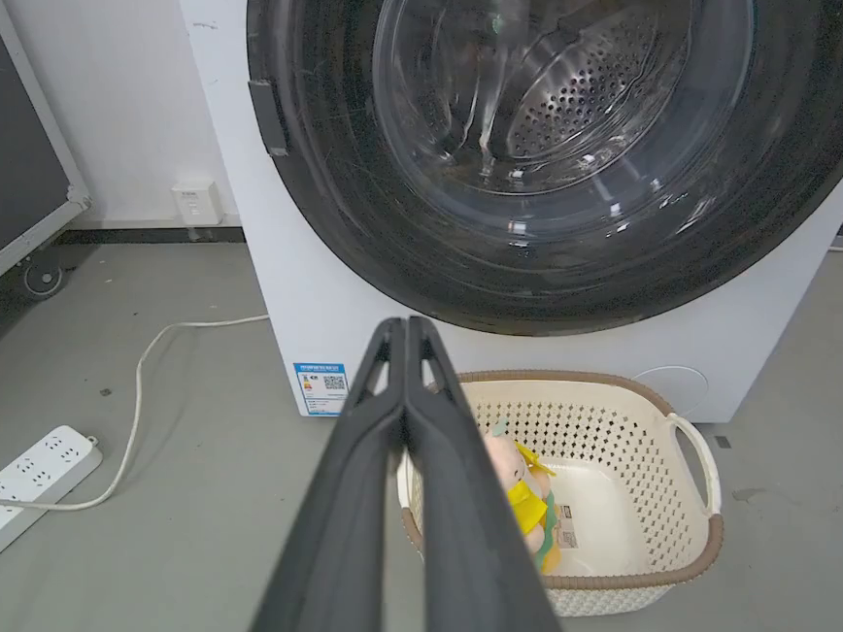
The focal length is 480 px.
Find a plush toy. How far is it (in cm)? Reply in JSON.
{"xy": [523, 474], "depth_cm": 49.3}
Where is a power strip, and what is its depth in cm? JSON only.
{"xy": [57, 462], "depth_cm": 67.1}
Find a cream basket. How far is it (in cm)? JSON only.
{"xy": [592, 420], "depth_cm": 59.8}
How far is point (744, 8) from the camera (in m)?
0.357
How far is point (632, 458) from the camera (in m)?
0.584
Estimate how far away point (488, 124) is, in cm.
46.2
